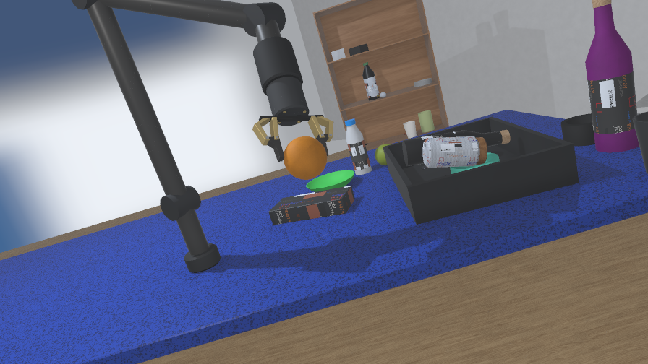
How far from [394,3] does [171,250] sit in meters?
1.954

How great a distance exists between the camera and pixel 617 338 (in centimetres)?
134.4

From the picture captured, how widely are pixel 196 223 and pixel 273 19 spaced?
429mm

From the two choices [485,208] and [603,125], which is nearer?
[485,208]

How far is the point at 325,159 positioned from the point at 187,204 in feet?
1.182

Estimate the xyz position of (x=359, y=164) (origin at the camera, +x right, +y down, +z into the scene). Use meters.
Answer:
(0.104, -0.051, 1.226)

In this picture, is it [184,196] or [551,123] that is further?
[551,123]

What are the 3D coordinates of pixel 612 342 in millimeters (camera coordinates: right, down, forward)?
(910, 508, 1333)

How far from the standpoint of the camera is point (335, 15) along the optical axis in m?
2.454

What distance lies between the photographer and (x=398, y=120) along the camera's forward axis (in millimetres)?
2590

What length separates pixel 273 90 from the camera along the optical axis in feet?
2.196

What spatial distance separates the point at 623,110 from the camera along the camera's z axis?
0.821 m

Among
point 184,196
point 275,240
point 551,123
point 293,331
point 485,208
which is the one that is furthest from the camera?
point 293,331

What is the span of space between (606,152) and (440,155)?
13.51 inches

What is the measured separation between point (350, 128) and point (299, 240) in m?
0.447

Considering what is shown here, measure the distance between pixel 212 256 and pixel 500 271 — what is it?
1.443 meters

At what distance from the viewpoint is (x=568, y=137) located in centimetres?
96.0

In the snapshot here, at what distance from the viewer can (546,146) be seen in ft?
2.717

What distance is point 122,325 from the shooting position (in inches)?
29.20

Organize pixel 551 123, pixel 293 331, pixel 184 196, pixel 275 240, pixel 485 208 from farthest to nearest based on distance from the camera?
pixel 293 331, pixel 551 123, pixel 275 240, pixel 184 196, pixel 485 208

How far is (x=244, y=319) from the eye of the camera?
2.158 feet

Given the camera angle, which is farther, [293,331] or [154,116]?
[293,331]

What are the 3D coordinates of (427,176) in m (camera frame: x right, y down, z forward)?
(0.254, -0.013, 1.035)
